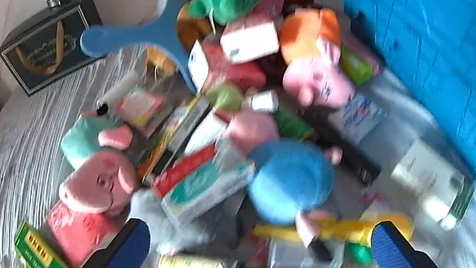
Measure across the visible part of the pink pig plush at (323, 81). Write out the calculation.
Physical span: about 10.6 cm
Opposite edges: (302, 57), (344, 105)
Span in pixels = sqrt((344 - 302)^2 + (105 - 57)^2) = 64 px
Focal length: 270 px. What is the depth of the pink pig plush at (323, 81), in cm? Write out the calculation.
Distance = focal length * physical span / span in pixels = 270 * 10.6 / 64 = 44.7 cm
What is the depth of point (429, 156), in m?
0.367
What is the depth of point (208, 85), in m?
0.413
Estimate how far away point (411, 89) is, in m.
0.469
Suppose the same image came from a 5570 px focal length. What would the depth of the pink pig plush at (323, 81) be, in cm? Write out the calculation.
Distance = focal length * physical span / span in pixels = 5570 * 10.6 / 64 = 922.5 cm
